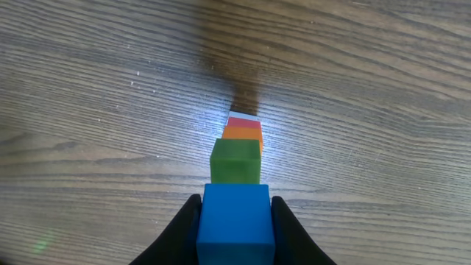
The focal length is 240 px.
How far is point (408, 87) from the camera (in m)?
0.203
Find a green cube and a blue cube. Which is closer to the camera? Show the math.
Green cube: pixel (236, 157), depth ≈ 12.5 cm
Blue cube: pixel (236, 238), depth ≈ 7.1 cm
Compare the depths: 7.1 < 12.5
Answer: blue cube
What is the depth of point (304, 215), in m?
0.255
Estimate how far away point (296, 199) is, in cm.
24.9
